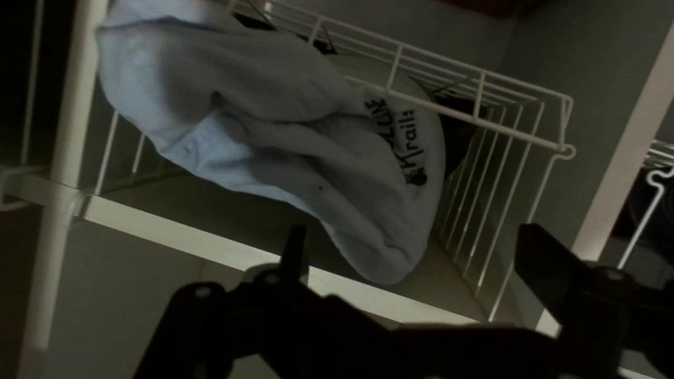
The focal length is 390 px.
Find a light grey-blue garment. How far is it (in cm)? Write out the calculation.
Pixel: (246, 109)
Edges: (105, 21), (414, 206)
Span in the image = √((414 − 105)² + (206 − 21)²) = 360 px
Real span ≈ 18.8 cm
Depth = focal length × real span ÷ span in the image = 390 × 18.8 ÷ 360 = 20.4 cm
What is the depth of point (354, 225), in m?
0.212
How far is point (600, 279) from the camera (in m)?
0.113
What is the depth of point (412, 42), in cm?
51.1
